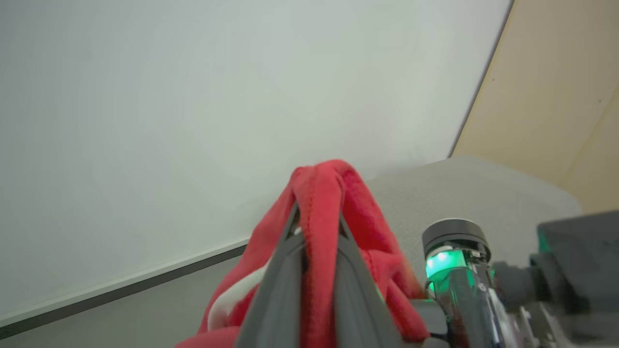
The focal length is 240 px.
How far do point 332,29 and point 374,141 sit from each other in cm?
49.5

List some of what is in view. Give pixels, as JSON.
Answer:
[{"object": "beige panel", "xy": [556, 96]}, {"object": "red cloth", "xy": [321, 193]}]

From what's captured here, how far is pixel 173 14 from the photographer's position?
0.456 meters

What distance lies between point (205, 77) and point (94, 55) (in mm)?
201

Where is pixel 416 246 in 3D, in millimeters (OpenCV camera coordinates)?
(218, 128, 482)

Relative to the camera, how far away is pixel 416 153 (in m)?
1.327

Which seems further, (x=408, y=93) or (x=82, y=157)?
(x=408, y=93)

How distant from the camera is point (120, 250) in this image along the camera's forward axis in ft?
1.917

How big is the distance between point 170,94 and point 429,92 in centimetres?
109.4

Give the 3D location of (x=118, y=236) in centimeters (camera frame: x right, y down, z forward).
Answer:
(-47.3, 12.9, 56.7)

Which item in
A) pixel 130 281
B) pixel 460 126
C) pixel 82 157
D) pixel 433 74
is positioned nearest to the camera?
pixel 82 157

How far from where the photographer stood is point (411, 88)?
3.340 ft

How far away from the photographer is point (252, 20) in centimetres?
54.6

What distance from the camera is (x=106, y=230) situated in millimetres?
545

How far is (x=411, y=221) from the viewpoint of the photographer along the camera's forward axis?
1.826ft

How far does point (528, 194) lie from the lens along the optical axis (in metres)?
0.715

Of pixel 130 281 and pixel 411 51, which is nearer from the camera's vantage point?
pixel 130 281

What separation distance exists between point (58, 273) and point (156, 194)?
0.283 m
